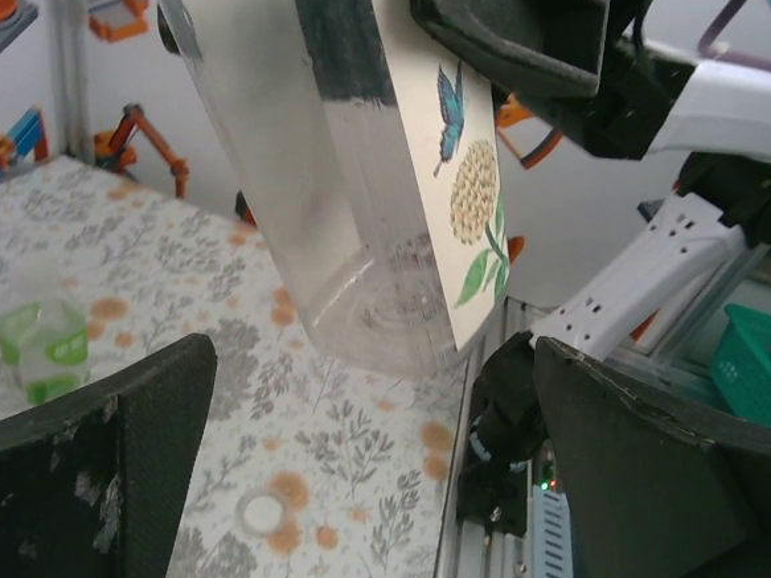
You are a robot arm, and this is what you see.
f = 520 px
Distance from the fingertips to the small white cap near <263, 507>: 14.8in.
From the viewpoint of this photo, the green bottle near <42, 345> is 16.6in away.
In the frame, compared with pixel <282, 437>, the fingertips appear higher.
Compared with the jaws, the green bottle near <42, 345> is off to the left.
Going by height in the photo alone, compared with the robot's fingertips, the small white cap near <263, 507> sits lower.
